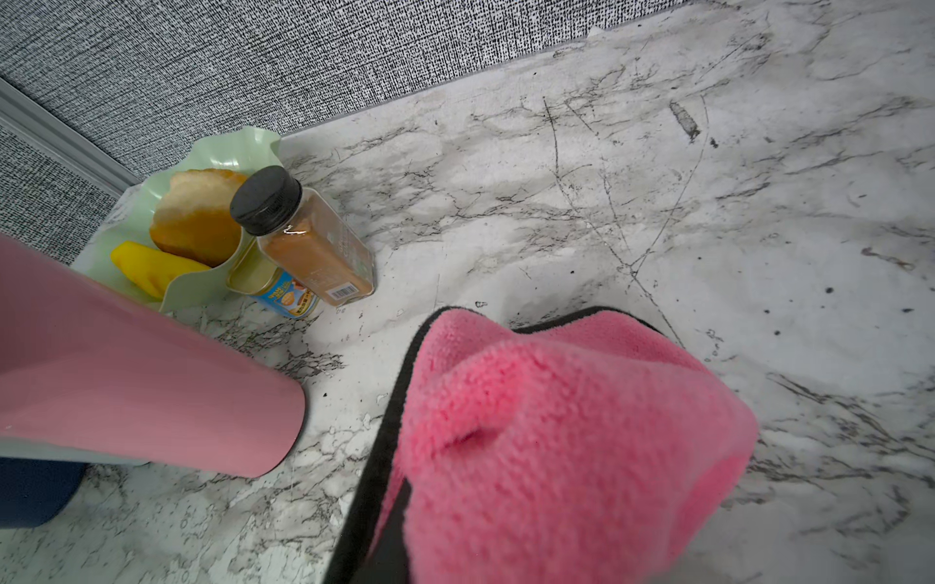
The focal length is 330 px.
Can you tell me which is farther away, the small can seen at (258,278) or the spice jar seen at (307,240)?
The small can
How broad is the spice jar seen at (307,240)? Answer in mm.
About 51 millimeters
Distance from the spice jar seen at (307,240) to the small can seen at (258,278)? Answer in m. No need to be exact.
About 0.07 meters
